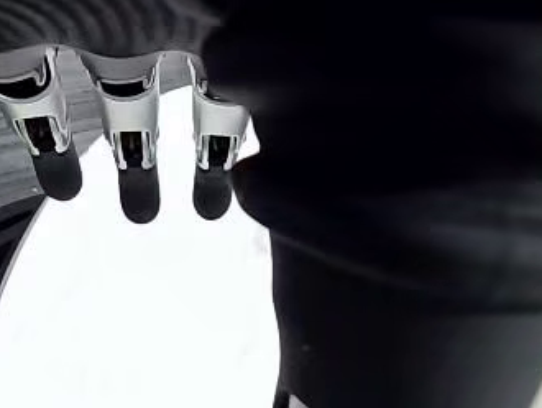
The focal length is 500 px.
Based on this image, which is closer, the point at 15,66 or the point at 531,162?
the point at 531,162

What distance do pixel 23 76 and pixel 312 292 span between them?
0.332 feet

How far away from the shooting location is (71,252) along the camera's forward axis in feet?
0.999

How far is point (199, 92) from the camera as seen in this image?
14.6 cm

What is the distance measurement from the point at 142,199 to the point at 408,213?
15.1 cm

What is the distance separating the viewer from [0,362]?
0.829ft

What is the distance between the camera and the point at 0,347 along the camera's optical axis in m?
0.255

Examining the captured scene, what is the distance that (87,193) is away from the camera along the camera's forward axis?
0.326m

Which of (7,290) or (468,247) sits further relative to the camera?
(7,290)

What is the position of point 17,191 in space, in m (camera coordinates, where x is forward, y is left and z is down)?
(0.685, 0.357, -0.017)

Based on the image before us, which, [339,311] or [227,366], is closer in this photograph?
[339,311]

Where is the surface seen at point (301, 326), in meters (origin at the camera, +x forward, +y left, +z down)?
(0.063, -0.004, 0.016)

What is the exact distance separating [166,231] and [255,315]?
11.8 cm

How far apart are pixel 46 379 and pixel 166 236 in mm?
138

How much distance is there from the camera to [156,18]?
0.074 metres

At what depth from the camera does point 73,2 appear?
0.246ft

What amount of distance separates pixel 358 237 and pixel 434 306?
0.011 m

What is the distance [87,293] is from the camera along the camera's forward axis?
1.006 ft

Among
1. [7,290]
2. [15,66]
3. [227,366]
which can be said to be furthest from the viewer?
[227,366]

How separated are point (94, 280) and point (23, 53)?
230 millimetres

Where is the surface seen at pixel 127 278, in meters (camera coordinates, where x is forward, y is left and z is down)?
(0.334, 0.100, 0.052)

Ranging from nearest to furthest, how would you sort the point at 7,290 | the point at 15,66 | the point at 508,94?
1. the point at 508,94
2. the point at 15,66
3. the point at 7,290

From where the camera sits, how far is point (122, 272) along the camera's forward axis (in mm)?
333
